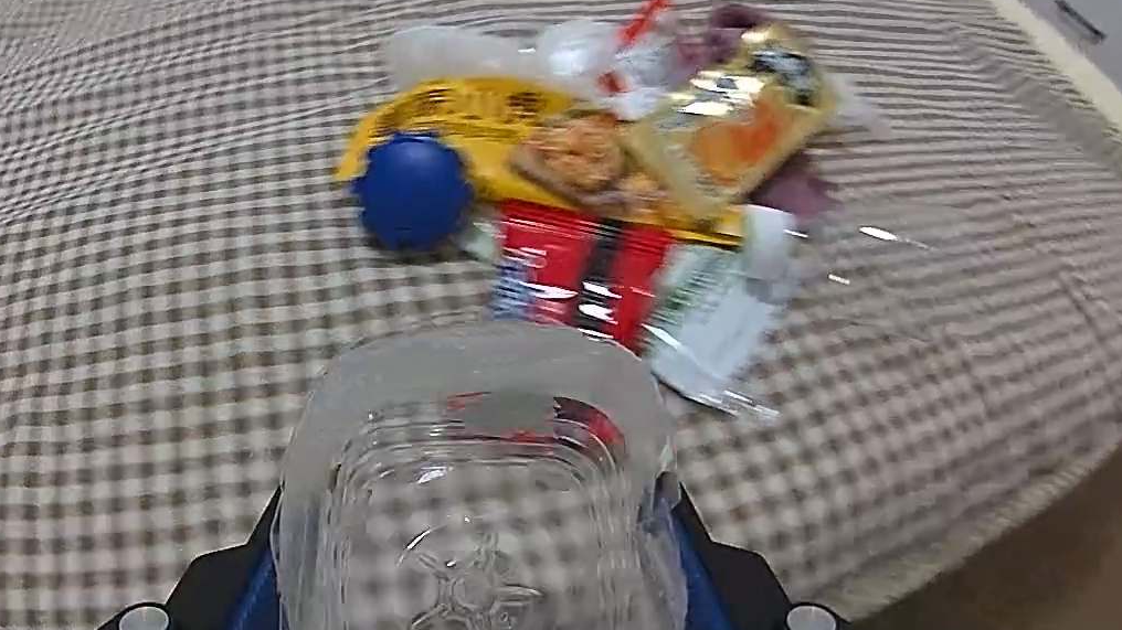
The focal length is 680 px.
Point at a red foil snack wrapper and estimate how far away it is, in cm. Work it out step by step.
Location: (571, 269)
Endpoints: (499, 259), (654, 290)
Size in the image = √((654 - 499)² + (290 - 259)²) = 158 px
True size ≈ 6.2 cm
Distance from the camera = focal length · true size / size in the image = 680 · 6.2 / 158 = 26.7 cm
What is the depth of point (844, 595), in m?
0.239
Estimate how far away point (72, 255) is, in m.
0.299
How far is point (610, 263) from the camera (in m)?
0.265
